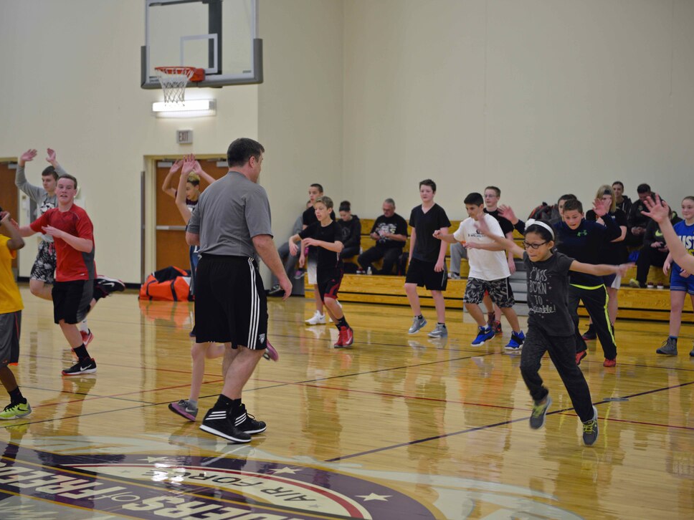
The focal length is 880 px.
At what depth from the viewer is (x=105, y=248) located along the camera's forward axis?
1874cm

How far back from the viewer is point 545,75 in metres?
16.4

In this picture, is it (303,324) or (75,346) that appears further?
(303,324)

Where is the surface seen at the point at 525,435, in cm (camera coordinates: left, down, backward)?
(-123, 121, -609)

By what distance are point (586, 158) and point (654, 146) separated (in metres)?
1.18

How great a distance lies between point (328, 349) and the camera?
10.3 metres

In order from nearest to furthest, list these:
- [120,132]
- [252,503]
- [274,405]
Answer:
[252,503]
[274,405]
[120,132]

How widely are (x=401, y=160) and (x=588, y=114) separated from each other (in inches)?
153

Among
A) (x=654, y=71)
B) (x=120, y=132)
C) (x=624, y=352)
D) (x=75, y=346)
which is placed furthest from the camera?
(x=120, y=132)

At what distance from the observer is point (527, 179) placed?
16.6 meters

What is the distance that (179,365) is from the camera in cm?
899

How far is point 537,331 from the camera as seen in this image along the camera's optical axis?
6.08m

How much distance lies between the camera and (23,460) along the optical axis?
17.1 feet

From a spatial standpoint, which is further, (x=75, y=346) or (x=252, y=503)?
(x=75, y=346)

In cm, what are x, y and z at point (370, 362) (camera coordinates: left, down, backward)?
(-25, 110, -938)

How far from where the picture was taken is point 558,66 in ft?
53.4

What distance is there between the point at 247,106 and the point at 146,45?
7.29 feet

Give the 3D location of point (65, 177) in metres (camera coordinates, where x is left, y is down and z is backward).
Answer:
(2.52, -0.74, -7.90)

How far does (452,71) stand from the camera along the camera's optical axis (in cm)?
1729

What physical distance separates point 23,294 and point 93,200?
251cm

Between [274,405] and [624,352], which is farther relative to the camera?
[624,352]

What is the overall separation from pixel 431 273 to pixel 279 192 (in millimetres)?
6561

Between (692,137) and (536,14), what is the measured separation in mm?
3664
